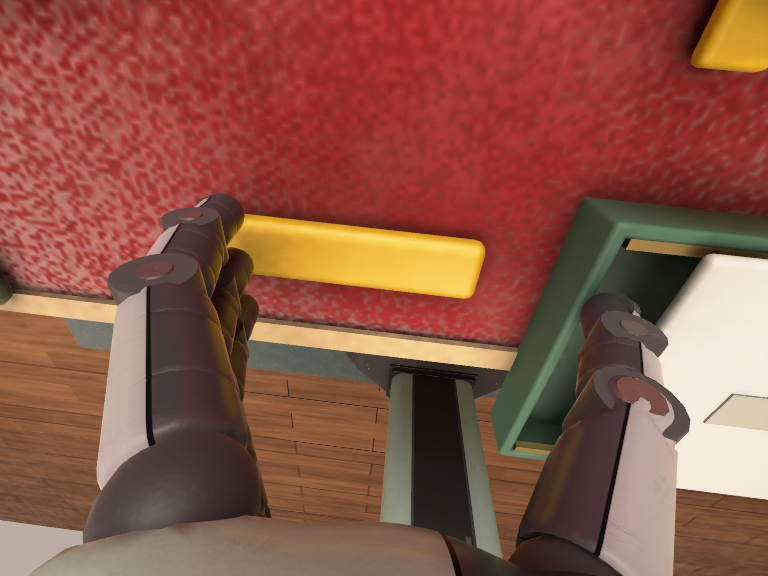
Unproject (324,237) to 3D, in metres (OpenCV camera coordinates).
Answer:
(-0.027, -0.023, 0.145)

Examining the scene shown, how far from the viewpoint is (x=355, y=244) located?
0.477ft

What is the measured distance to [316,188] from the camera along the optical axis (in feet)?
0.476

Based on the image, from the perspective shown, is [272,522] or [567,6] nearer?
[272,522]

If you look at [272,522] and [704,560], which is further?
[704,560]

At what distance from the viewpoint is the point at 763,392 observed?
13.6 centimetres

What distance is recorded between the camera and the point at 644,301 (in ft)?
0.504

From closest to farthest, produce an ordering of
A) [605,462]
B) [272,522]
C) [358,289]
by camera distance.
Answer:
[272,522]
[605,462]
[358,289]

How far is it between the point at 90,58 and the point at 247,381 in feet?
4.924

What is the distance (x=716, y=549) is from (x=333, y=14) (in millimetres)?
3199

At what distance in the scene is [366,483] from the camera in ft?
6.111

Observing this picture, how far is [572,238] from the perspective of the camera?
14.1cm

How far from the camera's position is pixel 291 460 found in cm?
179.2

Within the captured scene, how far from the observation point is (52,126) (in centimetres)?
14.0

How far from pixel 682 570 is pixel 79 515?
14.320 ft

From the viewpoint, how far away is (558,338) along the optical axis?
0.471ft

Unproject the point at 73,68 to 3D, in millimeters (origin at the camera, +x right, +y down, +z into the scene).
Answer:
(-122, -86, 127)

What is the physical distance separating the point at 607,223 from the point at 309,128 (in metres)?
0.120

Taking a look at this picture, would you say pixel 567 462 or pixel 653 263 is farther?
pixel 653 263

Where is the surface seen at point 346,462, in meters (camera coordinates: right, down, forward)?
(-0.203, 0.946, 1.755)

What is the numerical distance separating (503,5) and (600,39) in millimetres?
35

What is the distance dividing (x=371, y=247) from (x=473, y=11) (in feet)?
0.296

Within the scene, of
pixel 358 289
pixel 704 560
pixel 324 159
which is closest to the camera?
pixel 324 159
